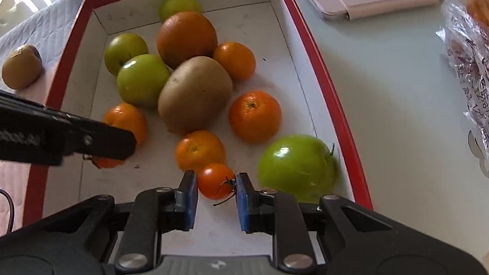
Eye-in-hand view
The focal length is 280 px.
**How far should the jaws open to grab the kiwi at x=198, y=90?
(A) 7 cm
(B) 14 cm**
A

**Tell me how far it is between the kiwi at x=198, y=90 and the green apple at x=298, y=166.
(A) 9 cm
(B) 1 cm
(C) 2 cm
(D) 4 cm**
A

